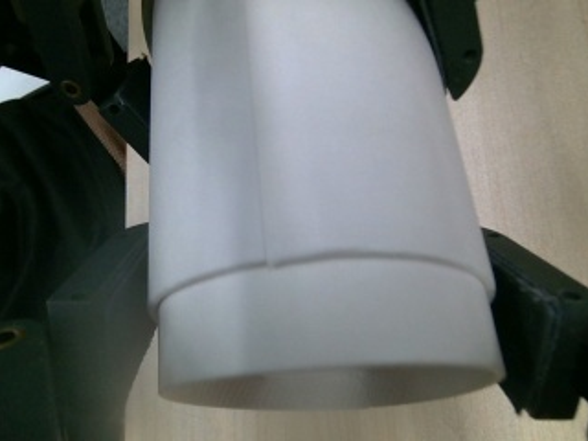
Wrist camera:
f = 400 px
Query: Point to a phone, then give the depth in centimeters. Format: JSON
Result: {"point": null, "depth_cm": null}
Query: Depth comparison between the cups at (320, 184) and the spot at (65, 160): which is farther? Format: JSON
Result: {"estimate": "spot at (65, 160)"}
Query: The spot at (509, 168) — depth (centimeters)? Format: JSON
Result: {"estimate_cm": 14.6}
